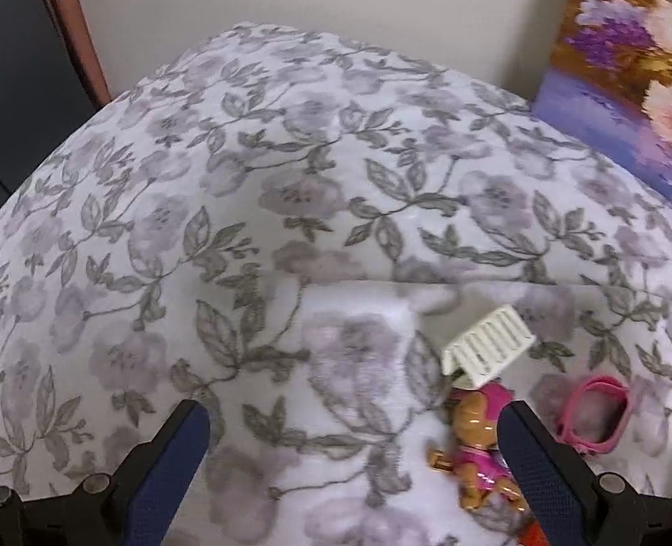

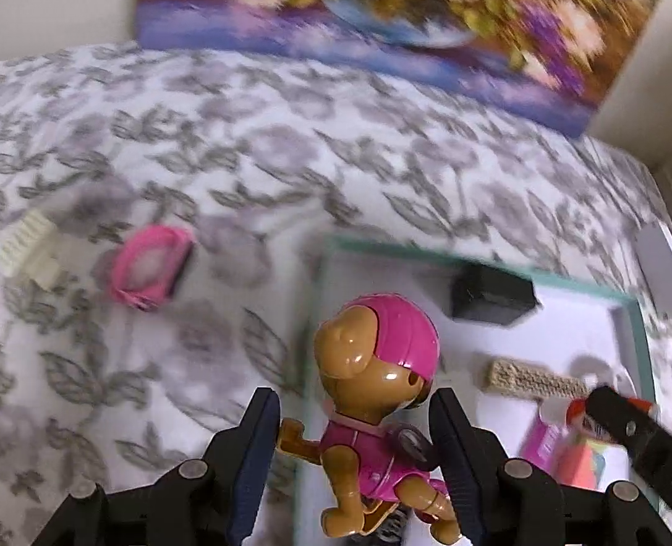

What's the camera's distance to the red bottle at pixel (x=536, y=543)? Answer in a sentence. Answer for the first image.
The camera sees the red bottle at pixel (x=536, y=543) at a depth of 157 mm.

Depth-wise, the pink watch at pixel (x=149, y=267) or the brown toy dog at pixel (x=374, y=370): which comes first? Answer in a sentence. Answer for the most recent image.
Between the pink watch at pixel (x=149, y=267) and the brown toy dog at pixel (x=374, y=370), the lens is nearest to the brown toy dog.

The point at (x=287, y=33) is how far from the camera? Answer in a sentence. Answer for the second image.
The distance between the lens and the point at (x=287, y=33) is 368 mm.

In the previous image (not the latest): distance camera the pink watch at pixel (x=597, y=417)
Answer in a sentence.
The pink watch at pixel (x=597, y=417) is at a depth of 209 mm.

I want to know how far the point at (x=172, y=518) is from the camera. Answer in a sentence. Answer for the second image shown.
The depth of the point at (x=172, y=518) is 56 mm.

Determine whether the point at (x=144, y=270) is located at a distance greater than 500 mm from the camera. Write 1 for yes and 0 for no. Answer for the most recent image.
0

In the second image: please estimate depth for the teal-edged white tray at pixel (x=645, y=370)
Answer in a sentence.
The teal-edged white tray at pixel (x=645, y=370) is at a depth of 247 mm.

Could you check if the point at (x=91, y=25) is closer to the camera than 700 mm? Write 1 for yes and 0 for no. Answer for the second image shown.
1

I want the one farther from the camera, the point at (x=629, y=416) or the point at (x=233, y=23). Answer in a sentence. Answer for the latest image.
Depth comparison of the point at (x=629, y=416) and the point at (x=233, y=23): the farther is the point at (x=233, y=23).

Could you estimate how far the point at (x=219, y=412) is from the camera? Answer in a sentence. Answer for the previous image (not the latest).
From where the picture was taken, the point at (x=219, y=412) is about 228 mm away.

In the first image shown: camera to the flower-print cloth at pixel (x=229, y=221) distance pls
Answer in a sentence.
Measured from the camera, the flower-print cloth at pixel (x=229, y=221) is 308 mm away.

